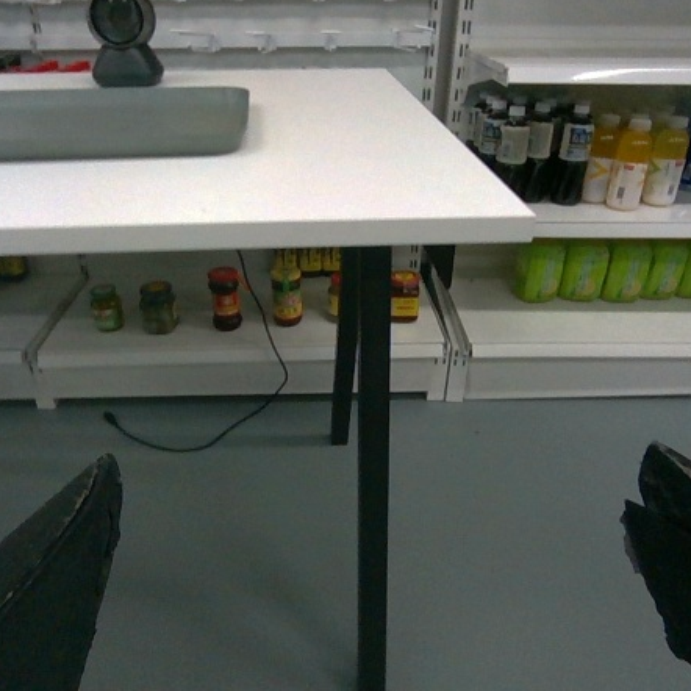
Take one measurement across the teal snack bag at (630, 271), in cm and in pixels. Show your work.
Physical span ≈ 9.2 cm
Edge pixels: (609, 267), (646, 275)
Apparent span = sqrt((646 - 609)^2 + (275 - 267)^2) = 38 px
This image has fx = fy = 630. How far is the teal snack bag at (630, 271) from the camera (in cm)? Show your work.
Depth = focal length * physical span / apparent span = 630 * 9.2 / 38 = 152.5 cm
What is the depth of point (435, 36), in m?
1.44
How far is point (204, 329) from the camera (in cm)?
143.9
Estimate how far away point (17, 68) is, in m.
1.41
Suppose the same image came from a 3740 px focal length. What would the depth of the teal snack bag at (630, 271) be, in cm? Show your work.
Depth = focal length * physical span / apparent span = 3740 * 9.2 / 38 = 905.5 cm
